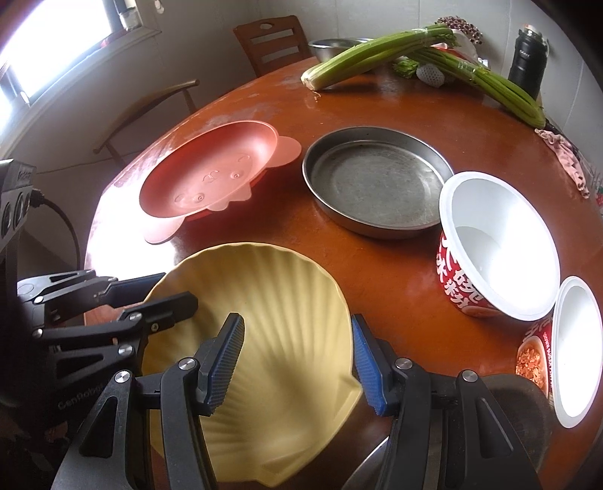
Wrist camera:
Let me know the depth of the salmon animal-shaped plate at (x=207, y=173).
22.4 cm

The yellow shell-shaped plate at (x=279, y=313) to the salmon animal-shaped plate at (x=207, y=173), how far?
17.1 cm

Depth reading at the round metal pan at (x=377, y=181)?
19.3 cm

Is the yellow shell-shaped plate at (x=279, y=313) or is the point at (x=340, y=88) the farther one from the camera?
The point at (x=340, y=88)

